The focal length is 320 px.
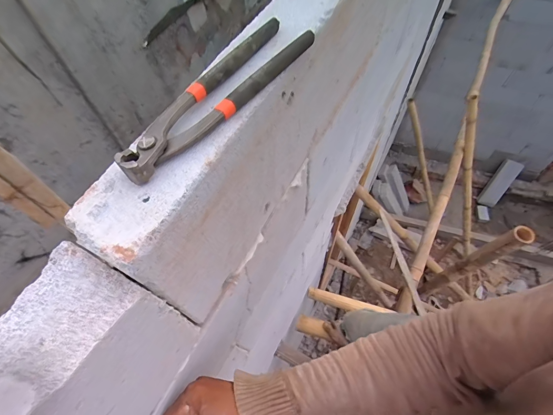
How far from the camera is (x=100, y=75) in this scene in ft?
6.335

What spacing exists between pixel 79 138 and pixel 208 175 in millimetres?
2175

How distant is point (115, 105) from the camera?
6.902ft

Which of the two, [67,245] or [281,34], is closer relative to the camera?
[67,245]

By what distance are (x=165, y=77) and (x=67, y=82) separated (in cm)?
72.0

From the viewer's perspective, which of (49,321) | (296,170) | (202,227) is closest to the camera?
(49,321)

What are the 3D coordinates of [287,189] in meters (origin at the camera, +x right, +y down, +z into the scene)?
(0.016, -0.027, 0.467)

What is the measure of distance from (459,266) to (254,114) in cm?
104.4

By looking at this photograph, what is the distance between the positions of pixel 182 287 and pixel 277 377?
0.552 ft

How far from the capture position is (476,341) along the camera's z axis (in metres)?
0.321

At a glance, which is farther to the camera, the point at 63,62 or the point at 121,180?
the point at 63,62

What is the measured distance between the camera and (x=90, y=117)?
201.2cm

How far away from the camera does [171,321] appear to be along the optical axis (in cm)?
29.8

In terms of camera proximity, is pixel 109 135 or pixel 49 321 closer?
pixel 49 321

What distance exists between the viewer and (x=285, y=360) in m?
1.207

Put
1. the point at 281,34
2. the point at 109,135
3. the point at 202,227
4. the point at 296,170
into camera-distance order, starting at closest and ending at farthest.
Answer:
the point at 202,227 < the point at 281,34 < the point at 296,170 < the point at 109,135

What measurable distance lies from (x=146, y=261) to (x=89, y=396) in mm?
108

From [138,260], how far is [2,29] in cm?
187.7

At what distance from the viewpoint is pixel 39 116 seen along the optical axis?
1.763 metres

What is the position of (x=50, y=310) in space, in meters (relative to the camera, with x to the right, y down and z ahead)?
(-0.157, 0.072, 0.222)

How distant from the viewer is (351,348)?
39.4cm

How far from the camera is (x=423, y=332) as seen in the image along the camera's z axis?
1.216 feet

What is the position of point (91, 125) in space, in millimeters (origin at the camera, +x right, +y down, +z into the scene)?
(-1187, -526, 2053)
